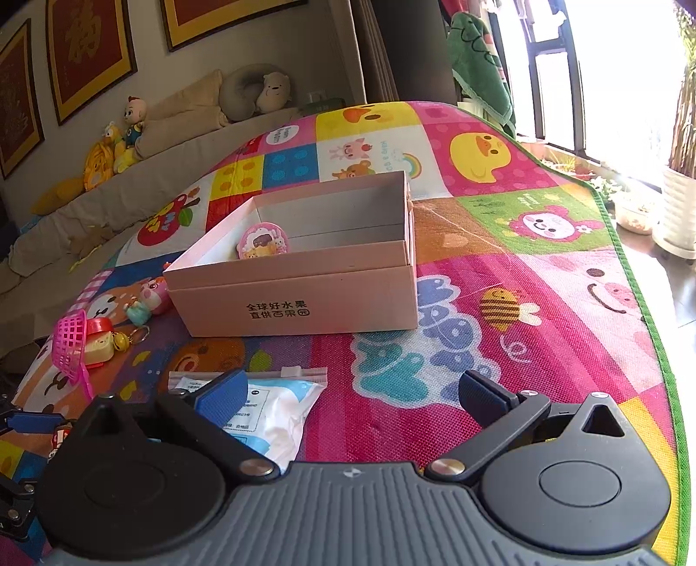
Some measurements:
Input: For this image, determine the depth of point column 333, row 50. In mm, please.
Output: Around 1118 millimetres.
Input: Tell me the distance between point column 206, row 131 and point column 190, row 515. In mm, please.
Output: About 1426 millimetres.
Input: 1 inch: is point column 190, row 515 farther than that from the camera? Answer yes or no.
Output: yes
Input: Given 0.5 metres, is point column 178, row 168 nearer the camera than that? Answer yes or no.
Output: no
